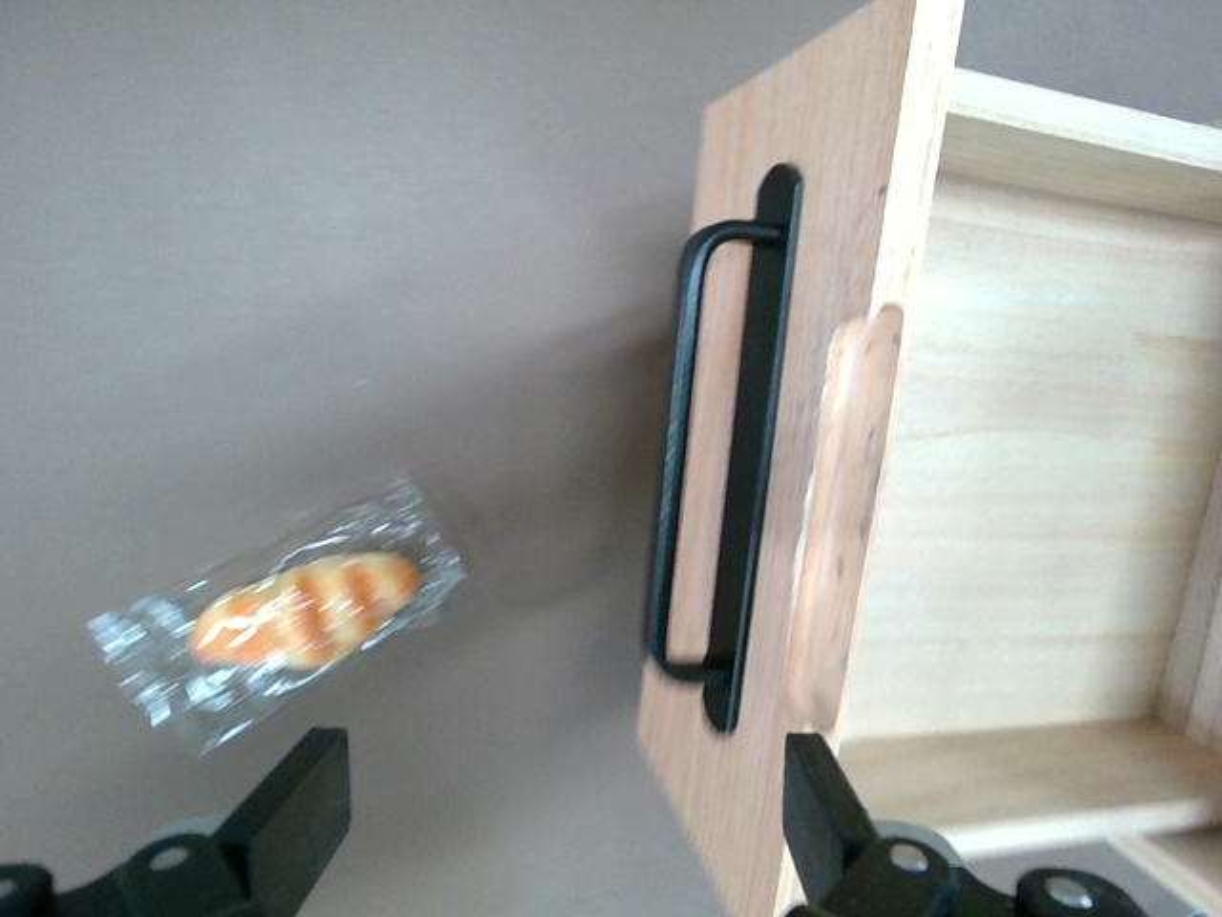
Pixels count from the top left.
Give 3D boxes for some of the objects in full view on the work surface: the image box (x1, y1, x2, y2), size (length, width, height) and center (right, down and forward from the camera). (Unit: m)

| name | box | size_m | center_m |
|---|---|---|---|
| plastic wrapped bread | [90, 483, 462, 753] | [0.202, 0.099, 0.044] | [-0.190, 0.100, 0.438] |

